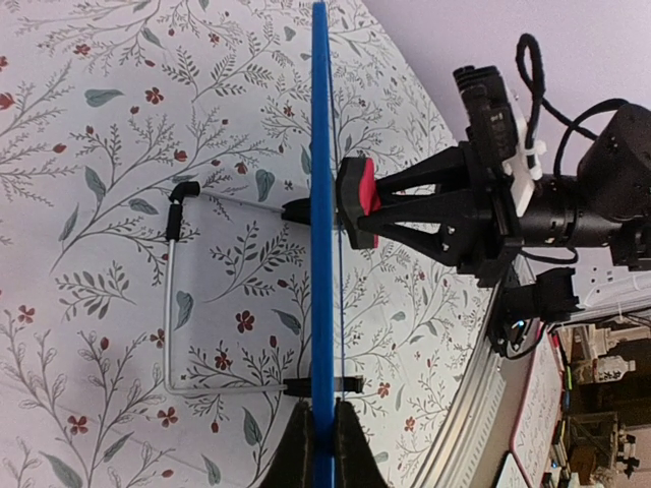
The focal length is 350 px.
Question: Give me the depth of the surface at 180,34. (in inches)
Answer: 11.0 inches

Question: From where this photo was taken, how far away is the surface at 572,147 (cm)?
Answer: 53.6 centimeters

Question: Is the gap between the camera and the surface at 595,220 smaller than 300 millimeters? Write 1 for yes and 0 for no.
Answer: 1

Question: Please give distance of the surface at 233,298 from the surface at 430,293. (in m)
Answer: 0.266 meters

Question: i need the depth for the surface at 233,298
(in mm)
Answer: 255 millimeters

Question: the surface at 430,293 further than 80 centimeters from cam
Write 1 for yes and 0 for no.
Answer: 0

